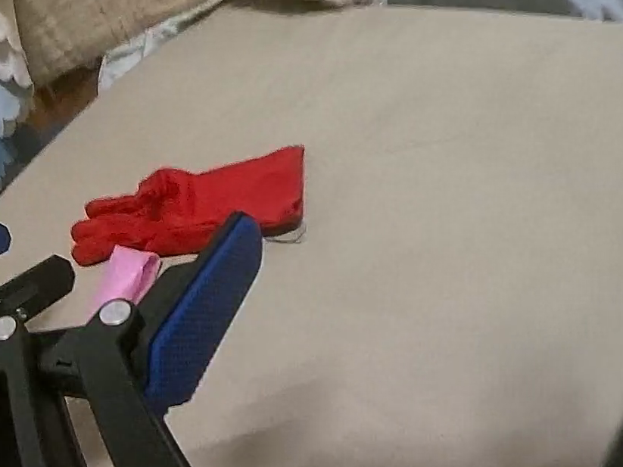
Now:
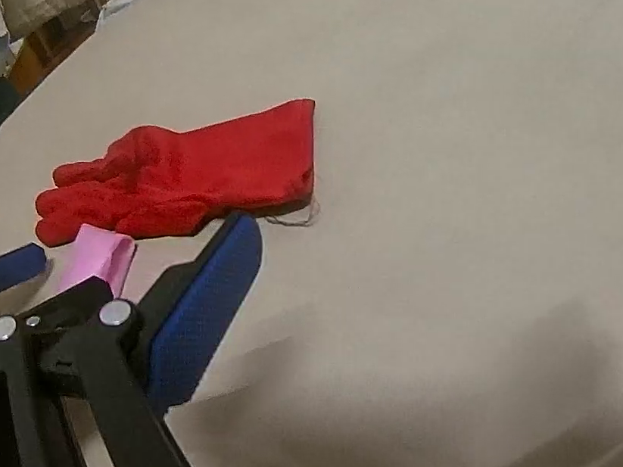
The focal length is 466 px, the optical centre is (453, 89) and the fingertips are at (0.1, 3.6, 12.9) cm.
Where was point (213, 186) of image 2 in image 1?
[221, 214]
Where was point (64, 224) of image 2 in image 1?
[98, 246]
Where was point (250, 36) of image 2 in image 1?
[249, 92]
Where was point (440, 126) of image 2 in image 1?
[404, 165]
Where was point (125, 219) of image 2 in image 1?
[151, 240]
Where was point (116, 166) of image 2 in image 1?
[144, 199]
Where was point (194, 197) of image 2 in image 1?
[207, 222]
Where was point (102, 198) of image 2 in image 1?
[132, 225]
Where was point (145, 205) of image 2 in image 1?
[168, 229]
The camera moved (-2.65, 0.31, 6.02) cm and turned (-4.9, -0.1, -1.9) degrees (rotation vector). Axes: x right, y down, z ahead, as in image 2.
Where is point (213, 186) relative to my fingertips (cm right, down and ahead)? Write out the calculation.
Same point in image 1: (221, 214)
Lens distortion: too large to triangulate
Depth by eye: about 20.8 cm
Right of the camera: about -12.1 cm
Down from the camera: about 4.9 cm
From the fingertips = (right, down, depth) - fingertips = (-12.1, 4.9, 20.8) - (0.1, 3.6, 12.9) = (-12.2, 1.3, 7.9) cm
Would the fingertips close on that exact spot? no
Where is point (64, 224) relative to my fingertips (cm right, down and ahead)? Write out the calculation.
Same point in image 1: (98, 246)
Lens distortion: too large to triangulate
Depth by eye: about 19.4 cm
Right of the camera: about -23.0 cm
Down from the camera: about 8.0 cm
From the fingertips = (right, down, depth) - fingertips = (-23.0, 8.0, 19.4) - (0.1, 3.6, 12.9) = (-23.1, 4.4, 6.5) cm
Would the fingertips close on that exact spot? no
